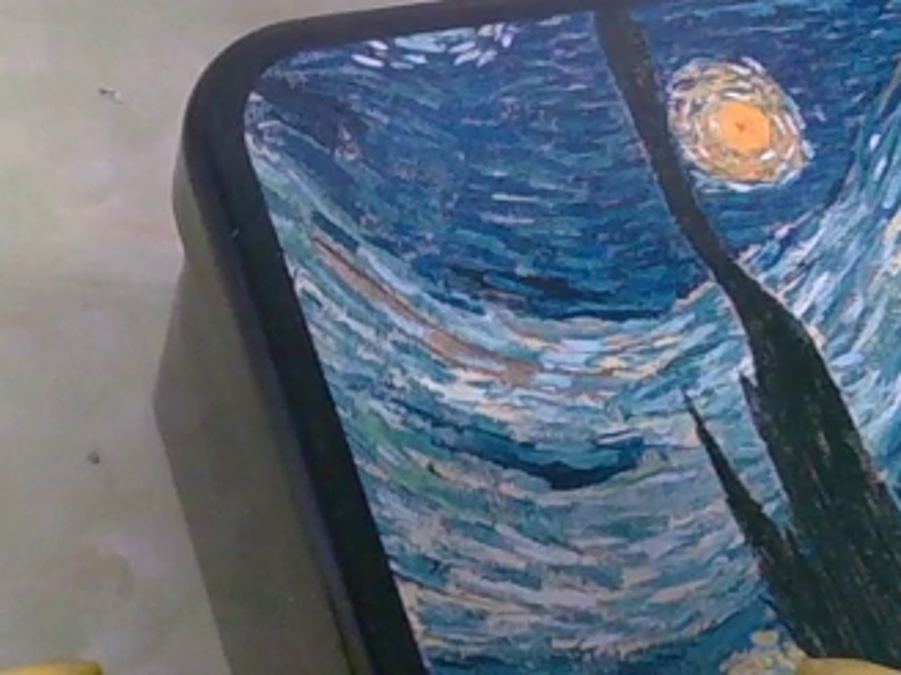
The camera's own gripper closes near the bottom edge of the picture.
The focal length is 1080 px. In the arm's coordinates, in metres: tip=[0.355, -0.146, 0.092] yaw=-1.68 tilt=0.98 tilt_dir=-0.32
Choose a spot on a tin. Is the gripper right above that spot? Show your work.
Tin: at (789, 399)
Where the gripper would land: (443, 649)
Error right in the picture ≈ 0.033 m
Error up in the picture ≈ 0.026 m
Picture right, in the arm's axes = (cos(yaw), sin(yaw)) = (cos(-1.68), sin(-1.68)) = (-0.109, -0.994)
Picture up, in the arm's axes = (-sin(yaw), cos(yaw)) = (0.994, -0.109)
Move = error right × picture right + error up × picture up = 0.033 × (-0.109, -0.994) + 0.026 × (0.994, -0.109) = (0.022, -0.036) m
Goal = tip + move = (0.355, -0.146) + (0.022, -0.036) = (0.377, -0.182) m
Length of the move = √(0.022² + (-0.036)²) = 0.042 m
Lined up (within 0.02 m)? 0.042 ≥ 0.02, so no
